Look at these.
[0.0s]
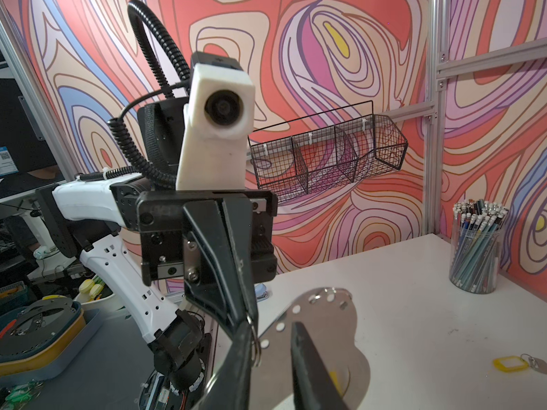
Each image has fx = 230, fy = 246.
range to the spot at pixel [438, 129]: 68.7 cm
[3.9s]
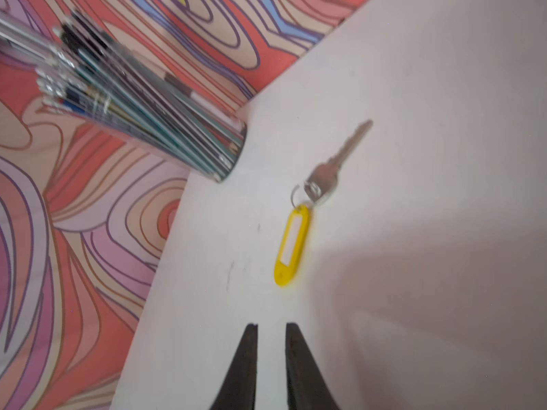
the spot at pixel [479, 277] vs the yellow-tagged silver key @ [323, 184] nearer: the spot at pixel [479, 277]
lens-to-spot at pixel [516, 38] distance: 8.7 cm
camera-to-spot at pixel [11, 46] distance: 36.7 cm
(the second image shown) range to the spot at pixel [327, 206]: 13.5 cm
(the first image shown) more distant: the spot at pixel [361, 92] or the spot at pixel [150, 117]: the spot at pixel [361, 92]
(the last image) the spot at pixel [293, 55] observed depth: 27.6 cm
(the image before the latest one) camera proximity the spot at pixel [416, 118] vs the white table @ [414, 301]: the white table @ [414, 301]
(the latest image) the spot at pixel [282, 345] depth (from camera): 12.7 cm
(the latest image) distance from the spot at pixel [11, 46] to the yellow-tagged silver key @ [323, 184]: 56.5 cm
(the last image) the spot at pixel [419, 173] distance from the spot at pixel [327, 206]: 5.0 cm
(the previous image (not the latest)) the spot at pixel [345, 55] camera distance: 61.9 cm
